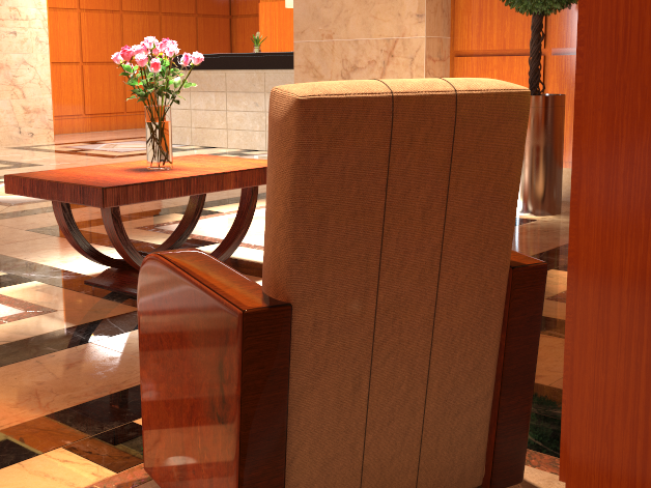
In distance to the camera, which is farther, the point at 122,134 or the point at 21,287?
the point at 122,134

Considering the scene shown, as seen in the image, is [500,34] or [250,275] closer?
[250,275]

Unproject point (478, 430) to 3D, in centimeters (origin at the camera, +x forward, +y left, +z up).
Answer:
(203, -33, -41)

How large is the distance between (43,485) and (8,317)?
1621mm

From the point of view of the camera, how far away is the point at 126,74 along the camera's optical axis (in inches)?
159

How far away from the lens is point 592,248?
1.26 m

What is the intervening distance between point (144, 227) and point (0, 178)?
323 cm

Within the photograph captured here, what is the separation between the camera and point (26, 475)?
226 centimetres

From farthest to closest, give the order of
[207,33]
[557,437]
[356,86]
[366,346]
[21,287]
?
[207,33] > [21,287] > [557,437] > [366,346] > [356,86]

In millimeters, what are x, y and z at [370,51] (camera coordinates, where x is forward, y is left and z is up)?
(7213, -353, 1517)

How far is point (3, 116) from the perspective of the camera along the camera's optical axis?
11.8 m

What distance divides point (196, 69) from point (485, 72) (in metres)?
5.20

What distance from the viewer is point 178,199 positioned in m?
6.95

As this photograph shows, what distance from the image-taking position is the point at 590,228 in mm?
1262

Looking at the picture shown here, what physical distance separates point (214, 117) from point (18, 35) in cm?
295

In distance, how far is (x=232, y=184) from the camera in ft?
13.4

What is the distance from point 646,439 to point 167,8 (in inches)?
582

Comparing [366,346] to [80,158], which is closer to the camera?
[366,346]

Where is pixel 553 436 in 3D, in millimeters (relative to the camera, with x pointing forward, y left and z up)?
(2510, -611, -518)

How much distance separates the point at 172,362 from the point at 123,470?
1.64 ft

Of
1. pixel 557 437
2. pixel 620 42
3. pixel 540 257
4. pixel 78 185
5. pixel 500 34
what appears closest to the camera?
pixel 620 42

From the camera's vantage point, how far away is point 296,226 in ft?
5.37

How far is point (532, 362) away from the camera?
205cm
